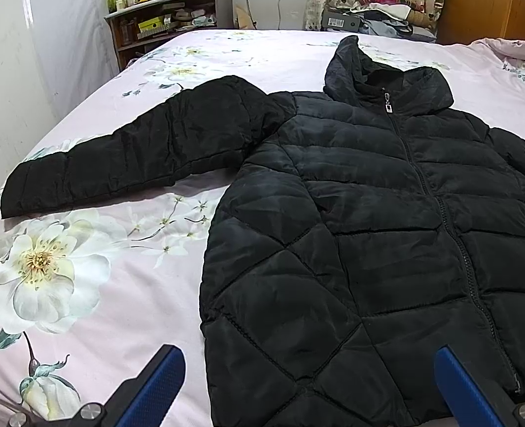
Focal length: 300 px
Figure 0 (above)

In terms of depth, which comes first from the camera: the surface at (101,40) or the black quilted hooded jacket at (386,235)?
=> The black quilted hooded jacket at (386,235).
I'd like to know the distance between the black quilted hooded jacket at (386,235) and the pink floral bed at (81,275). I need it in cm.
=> Around 31.7 cm.
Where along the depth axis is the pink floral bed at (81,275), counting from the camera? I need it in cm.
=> Around 28.5 cm.
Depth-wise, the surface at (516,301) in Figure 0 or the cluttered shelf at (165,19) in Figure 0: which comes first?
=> The surface at (516,301) in Figure 0.
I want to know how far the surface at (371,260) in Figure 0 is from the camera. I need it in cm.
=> Around 24.4 cm.
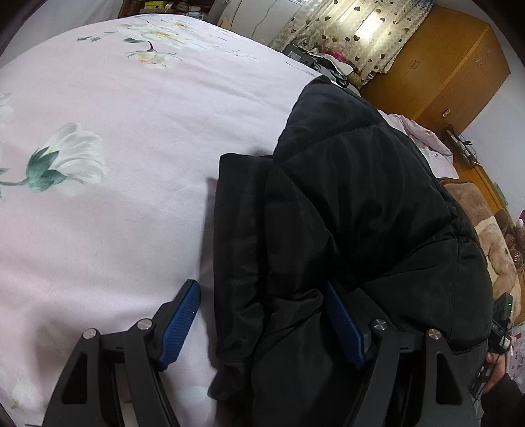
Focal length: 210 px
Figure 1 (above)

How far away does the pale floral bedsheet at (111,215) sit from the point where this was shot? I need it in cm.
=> Around 8.8 cm.
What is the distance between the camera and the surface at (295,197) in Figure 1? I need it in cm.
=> Around 9.0 cm.
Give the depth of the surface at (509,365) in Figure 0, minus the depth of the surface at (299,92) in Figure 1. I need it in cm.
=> -21.5 cm.
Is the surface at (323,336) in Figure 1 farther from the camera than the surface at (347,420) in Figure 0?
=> No.
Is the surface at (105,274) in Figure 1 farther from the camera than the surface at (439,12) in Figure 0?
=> No.
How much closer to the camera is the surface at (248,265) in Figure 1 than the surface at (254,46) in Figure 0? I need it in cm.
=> 81.8 cm.
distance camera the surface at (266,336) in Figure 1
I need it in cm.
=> Around 8.1 cm.
